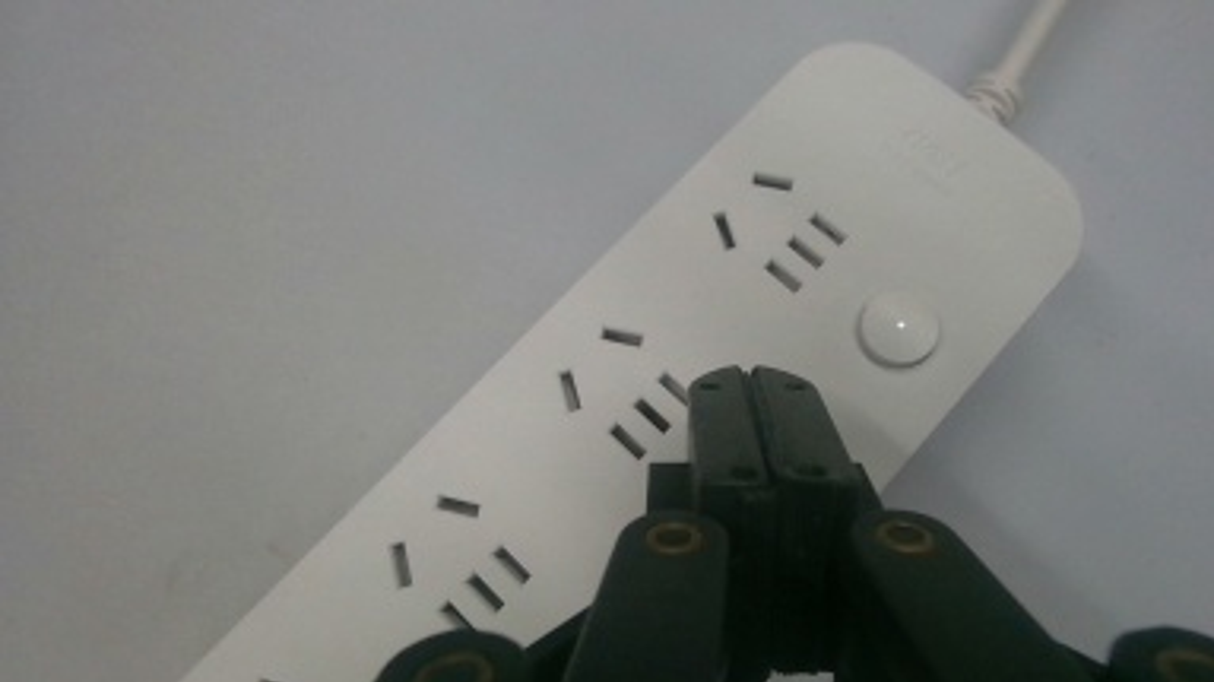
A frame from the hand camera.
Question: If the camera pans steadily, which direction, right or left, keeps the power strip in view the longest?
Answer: right

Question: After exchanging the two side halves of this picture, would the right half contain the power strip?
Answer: no

